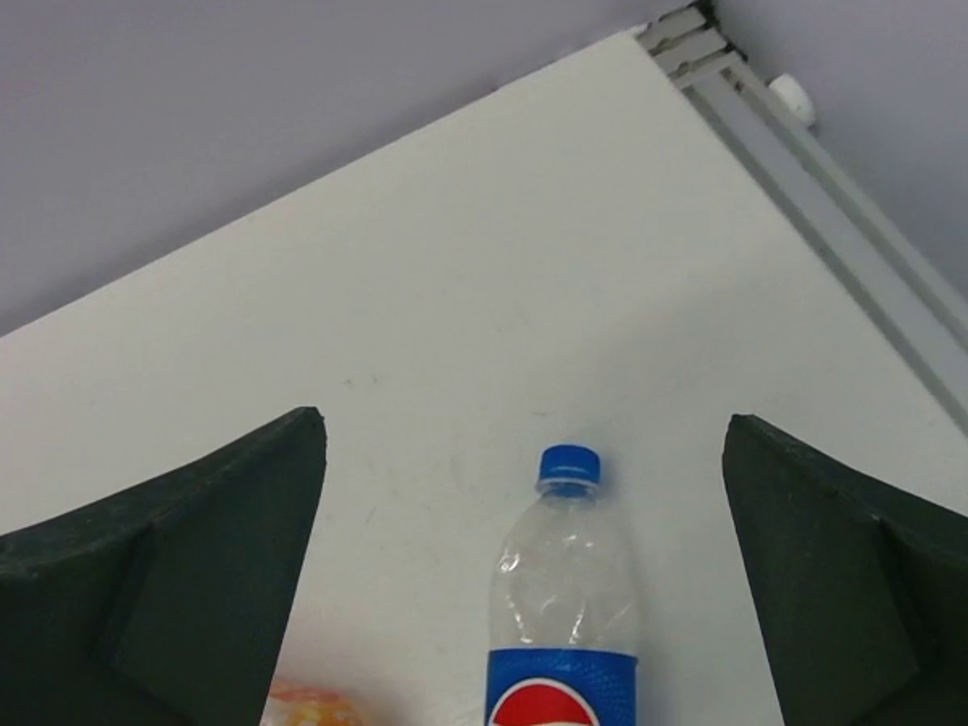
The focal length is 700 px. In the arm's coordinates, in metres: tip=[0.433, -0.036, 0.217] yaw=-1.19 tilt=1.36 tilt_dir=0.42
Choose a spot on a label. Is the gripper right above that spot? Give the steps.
Label: at (554, 686)
Spot straight below the gripper: (617, 574)
Gap right in the image: about -0.024 m
Gap up in the image: about -0.047 m
Image right, in the arm's axes = (cos(yaw), sin(yaw)) = (cos(-1.19), sin(-1.19)) = (0.372, -0.928)
Image up, in the arm's axes = (-sin(yaw), cos(yaw)) = (0.928, 0.372)
Move = gap right * image right + gap up * image up = -0.024 * (0.372, -0.928) + (-0.047) * (0.928, 0.372) = (-0.053, 0.005) m
Goal = tip + move = (0.433, -0.036) + (-0.053, 0.005) = (0.380, -0.031) m
Length of the move = sqrt((-0.053)^2 + 0.005^2) = 0.053 m
Lined up (within 0.02 m)? 0.053 >= 0.02, so no
